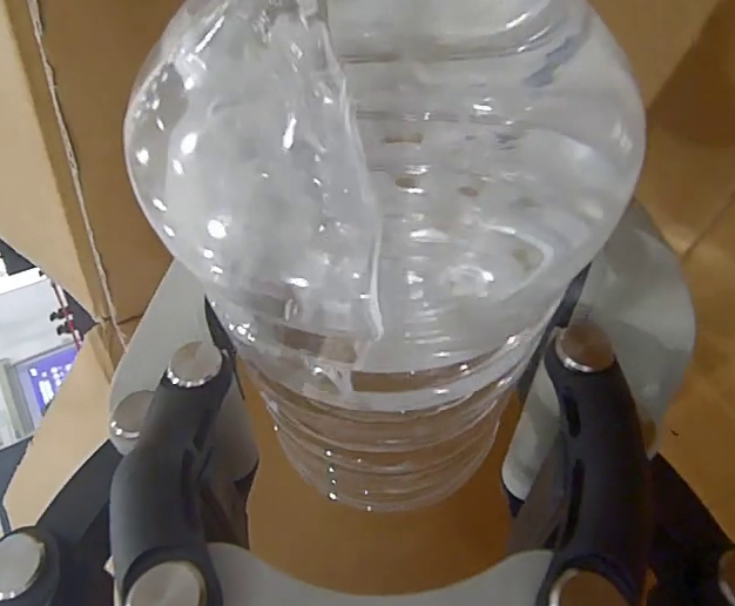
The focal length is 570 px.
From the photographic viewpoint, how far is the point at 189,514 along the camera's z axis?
0.246 feet

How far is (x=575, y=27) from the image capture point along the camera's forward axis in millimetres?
66

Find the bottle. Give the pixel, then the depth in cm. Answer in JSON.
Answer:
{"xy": [382, 130], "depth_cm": 6.5}

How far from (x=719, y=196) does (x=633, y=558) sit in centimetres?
13.1

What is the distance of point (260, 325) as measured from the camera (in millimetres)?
84

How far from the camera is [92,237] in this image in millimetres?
192

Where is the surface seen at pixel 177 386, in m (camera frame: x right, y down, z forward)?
(-0.028, 0.013, 0.088)

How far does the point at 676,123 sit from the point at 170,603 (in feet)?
0.554

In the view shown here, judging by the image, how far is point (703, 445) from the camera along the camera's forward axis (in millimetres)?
204

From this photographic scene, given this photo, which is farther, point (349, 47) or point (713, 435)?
point (713, 435)

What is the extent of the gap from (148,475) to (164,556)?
1.2cm

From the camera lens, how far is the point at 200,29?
0.070m

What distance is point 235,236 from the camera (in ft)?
0.247

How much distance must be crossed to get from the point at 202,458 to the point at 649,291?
2.80 inches

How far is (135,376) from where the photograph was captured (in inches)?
3.86

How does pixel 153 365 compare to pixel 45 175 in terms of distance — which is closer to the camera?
pixel 153 365

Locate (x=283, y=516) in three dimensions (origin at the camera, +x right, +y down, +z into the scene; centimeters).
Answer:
(-2.6, 6.7, 19.7)

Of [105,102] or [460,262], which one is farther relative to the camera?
[105,102]
